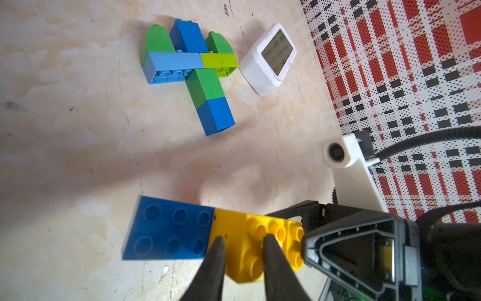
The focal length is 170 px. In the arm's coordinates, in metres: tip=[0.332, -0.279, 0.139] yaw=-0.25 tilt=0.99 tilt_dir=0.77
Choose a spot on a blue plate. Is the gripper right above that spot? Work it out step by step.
Blue plate: pixel (168, 234)
Spot straight below the gripper: (243, 244)
Gap right in the image ≈ -0.032 m
Gap up in the image ≈ 0.004 m
Image right, in the arm's axes = (cos(yaw), sin(yaw)) = (cos(-0.25), sin(-0.25)) = (0.969, -0.247)
Image up, in the arm's axes = (-sin(yaw), cos(yaw)) = (0.247, 0.969)
Move = gap right × image right + gap up × image up = -0.032 × (0.969, -0.247) + 0.004 × (0.247, 0.969) = (-0.030, 0.012) m
Target = tip + move = (0.332, -0.279) + (-0.030, 0.012) = (0.302, -0.267) m
Length of the move = √((-0.030)² + 0.012²) = 0.032 m
Lined up (within 0.02 m)? 0.032 ≥ 0.02, so no
